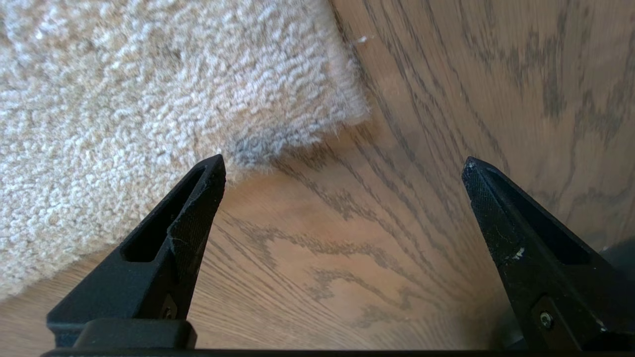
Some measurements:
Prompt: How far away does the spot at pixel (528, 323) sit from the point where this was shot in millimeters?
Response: 87

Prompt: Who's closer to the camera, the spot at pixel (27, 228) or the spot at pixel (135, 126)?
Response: spot at pixel (135, 126)

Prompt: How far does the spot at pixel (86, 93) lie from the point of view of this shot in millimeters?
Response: 118

